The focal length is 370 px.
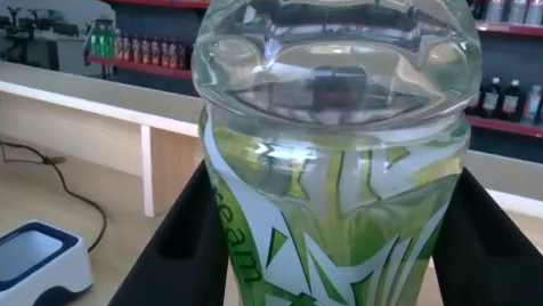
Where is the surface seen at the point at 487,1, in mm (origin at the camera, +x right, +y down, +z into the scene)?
(898, -628, 1488)

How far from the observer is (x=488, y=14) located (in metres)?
1.489

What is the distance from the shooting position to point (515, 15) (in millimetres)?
1433

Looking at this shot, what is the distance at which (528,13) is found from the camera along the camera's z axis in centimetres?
141.0

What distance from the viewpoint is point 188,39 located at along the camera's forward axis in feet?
7.860

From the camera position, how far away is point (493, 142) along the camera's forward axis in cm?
157.3

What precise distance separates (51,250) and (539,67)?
1855mm

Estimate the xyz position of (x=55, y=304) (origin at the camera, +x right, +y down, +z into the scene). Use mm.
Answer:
(-216, 152, 388)

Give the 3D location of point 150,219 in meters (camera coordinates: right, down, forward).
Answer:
(-0.178, 0.099, 0.564)

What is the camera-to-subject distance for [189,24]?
236.2 centimetres

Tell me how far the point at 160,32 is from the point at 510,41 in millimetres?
1979

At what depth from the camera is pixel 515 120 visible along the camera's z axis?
1.484m

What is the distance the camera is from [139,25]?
247.1 cm

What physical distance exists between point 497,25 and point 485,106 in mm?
331

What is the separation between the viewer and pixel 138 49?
2.277 metres
